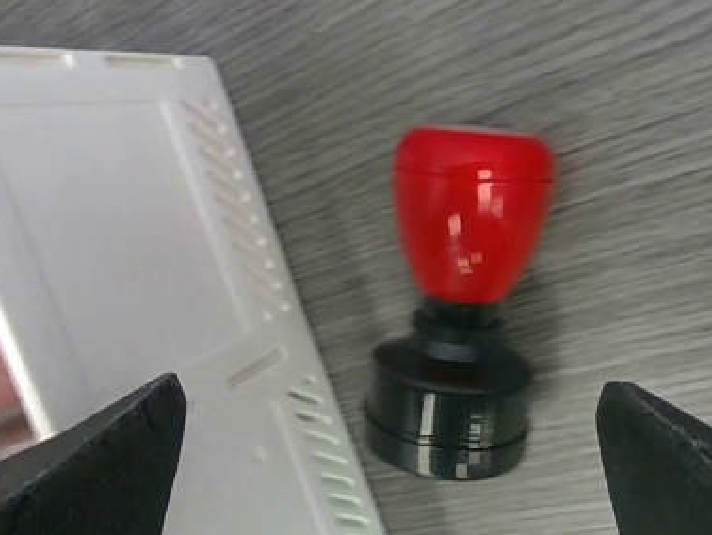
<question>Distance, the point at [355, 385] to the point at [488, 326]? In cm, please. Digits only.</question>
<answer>5.9</answer>
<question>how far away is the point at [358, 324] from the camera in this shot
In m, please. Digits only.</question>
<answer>0.208</answer>
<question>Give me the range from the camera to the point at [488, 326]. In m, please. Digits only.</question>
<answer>0.167</answer>
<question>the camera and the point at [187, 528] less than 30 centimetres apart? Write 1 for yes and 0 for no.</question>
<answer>1</answer>
